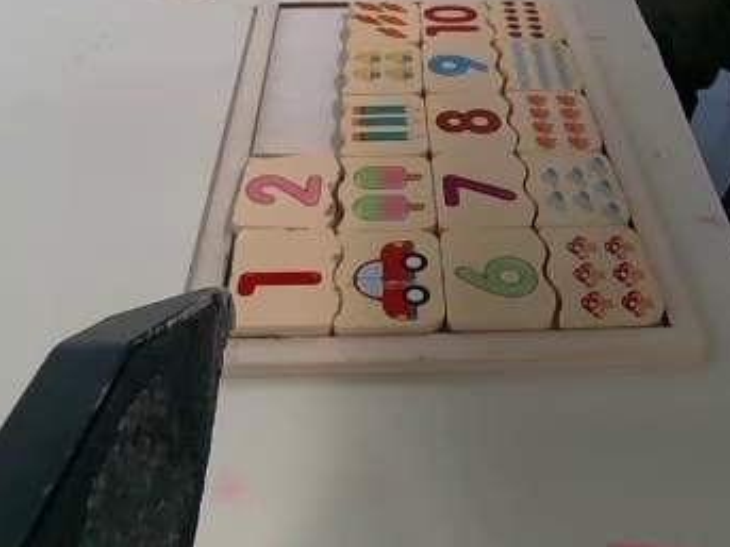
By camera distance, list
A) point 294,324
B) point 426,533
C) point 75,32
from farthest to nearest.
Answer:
1. point 75,32
2. point 294,324
3. point 426,533

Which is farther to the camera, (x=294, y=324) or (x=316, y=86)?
(x=316, y=86)

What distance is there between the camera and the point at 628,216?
0.245m

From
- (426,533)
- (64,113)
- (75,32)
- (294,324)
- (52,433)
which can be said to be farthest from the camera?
(75,32)

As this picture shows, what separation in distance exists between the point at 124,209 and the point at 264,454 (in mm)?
101

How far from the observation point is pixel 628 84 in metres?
0.307

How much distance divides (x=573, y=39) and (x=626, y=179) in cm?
9.3

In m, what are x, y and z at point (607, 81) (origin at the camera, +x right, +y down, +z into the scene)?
(0.092, -0.073, 0.309)

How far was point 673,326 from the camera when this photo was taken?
0.214 metres

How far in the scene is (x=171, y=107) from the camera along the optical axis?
29.8 centimetres

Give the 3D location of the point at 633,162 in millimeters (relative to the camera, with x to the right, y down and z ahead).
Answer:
(88, -36, 268)

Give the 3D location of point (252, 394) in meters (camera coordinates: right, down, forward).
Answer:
(-0.027, 0.029, 0.205)

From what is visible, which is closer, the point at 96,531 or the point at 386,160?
the point at 96,531

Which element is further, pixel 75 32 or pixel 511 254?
pixel 75 32

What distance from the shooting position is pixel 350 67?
30.9 centimetres

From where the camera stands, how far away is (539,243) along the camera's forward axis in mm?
235

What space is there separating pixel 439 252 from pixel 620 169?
74mm

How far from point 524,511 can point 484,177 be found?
0.113 m

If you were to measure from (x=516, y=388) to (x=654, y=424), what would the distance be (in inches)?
1.32

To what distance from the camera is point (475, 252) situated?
0.233 m

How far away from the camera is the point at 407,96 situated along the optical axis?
11.50 inches

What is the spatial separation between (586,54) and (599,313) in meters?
0.143

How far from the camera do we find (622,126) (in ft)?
0.933
